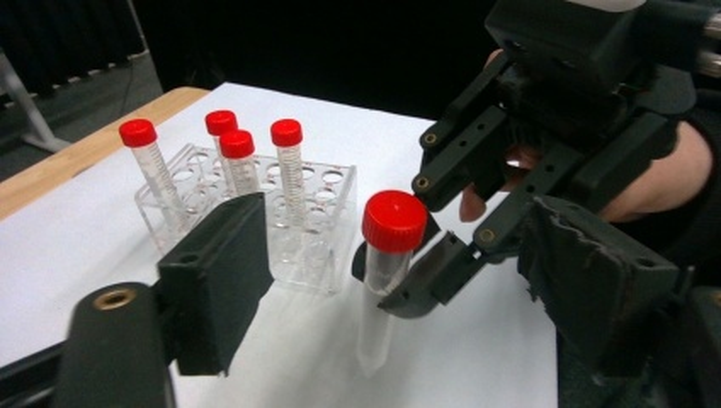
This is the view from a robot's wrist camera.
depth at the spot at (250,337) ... 27.0 centimetres
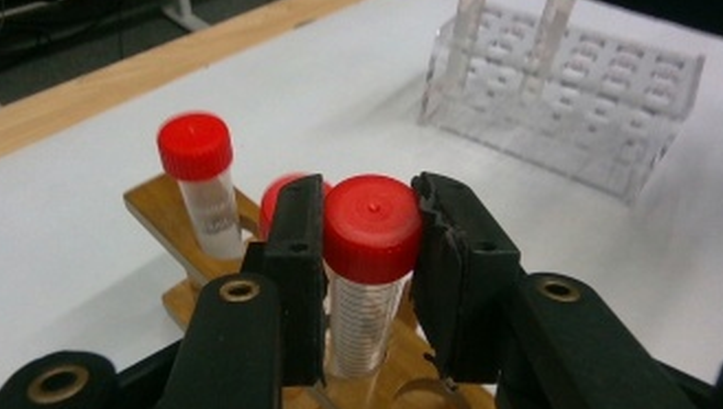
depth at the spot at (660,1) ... 87.3 centimetres
